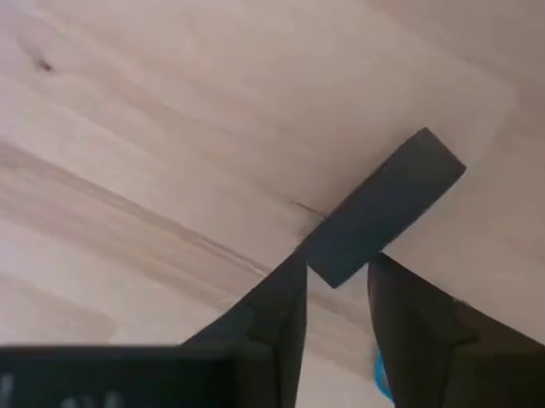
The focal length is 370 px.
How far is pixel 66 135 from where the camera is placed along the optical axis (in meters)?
0.130

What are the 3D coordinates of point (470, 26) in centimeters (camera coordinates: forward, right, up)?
(10.9, 6.2, 5.5)

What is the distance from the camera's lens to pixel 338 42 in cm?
11.4

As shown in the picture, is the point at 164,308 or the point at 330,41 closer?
the point at 330,41

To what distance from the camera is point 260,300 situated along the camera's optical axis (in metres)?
0.069

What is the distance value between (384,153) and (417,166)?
1.4cm

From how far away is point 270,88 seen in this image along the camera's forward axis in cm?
12.0

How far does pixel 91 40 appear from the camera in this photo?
0.400ft

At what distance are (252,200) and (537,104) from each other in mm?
99

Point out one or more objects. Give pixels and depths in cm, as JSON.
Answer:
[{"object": "small black oblong block", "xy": [382, 215], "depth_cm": 11.3}]

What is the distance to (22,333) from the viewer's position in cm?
15.0

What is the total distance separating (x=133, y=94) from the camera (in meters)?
0.124

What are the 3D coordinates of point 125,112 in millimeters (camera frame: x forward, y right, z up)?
(126, -48, 30)

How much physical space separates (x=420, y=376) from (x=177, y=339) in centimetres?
10.0

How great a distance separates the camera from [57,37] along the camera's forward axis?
0.403 feet

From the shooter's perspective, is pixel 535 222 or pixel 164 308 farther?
pixel 164 308

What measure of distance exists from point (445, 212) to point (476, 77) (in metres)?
0.045

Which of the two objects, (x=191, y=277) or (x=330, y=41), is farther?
(x=191, y=277)
